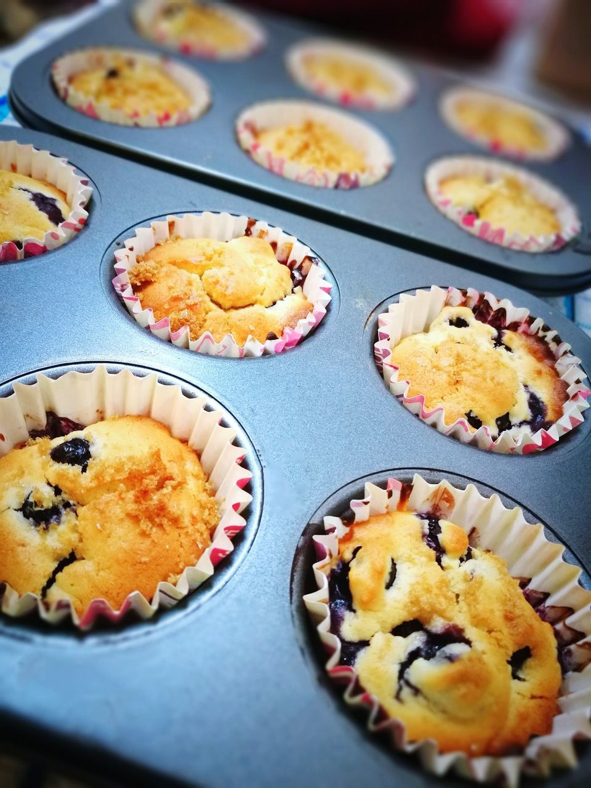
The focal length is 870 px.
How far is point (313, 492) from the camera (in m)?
0.212
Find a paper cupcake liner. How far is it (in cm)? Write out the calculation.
Location: (221, 233)
Endpoints: (116, 260), (329, 300)
Size in the image = √((329 − 116)² + (300 − 260)²) = 217 px
Actual size ≈ 6.5 cm
Distance = focal length × actual size ÷ size in the image = 870 × 6.5 ÷ 217 = 26.1 cm
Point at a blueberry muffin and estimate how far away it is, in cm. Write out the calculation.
Location: (443, 633)
Endpoints: (351, 527), (530, 735)
Size in the image = √((530 − 351)² + (735 − 527)²) = 274 px
Actual size ≈ 6.4 cm
Distance = focal length × actual size ÷ size in the image = 870 × 6.4 ÷ 274 = 20.3 cm
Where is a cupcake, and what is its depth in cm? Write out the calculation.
Location: (222, 284)
Endpoints: (115, 267), (328, 301)
Size in the image = √((328 − 115)² + (301 − 267)²) = 216 px
Actual size ≈ 6.4 cm
Distance = focal length × actual size ÷ size in the image = 870 × 6.4 ÷ 216 = 25.8 cm
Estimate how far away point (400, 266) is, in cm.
27.2
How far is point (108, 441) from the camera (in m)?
0.222
